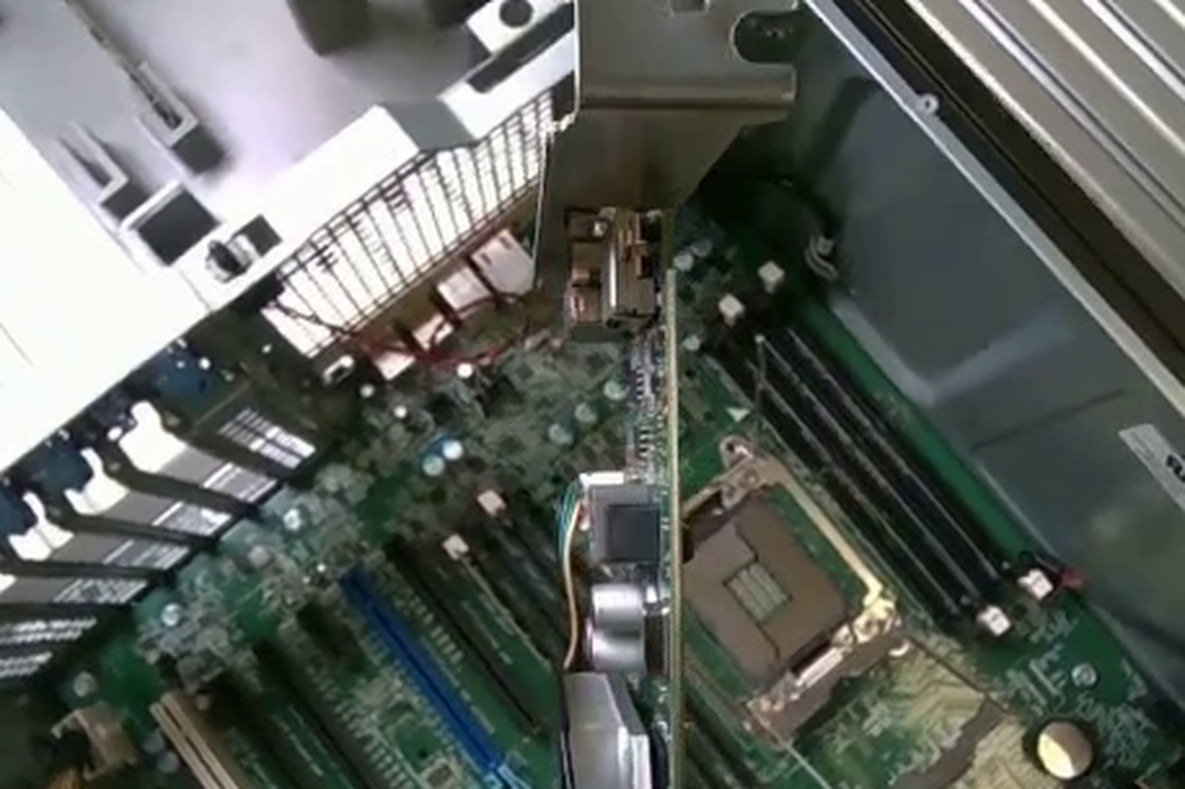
**Grasp planning: width of the processor chip located at column 759, row 588? (in mm) No need to be exact.**
46 millimeters.

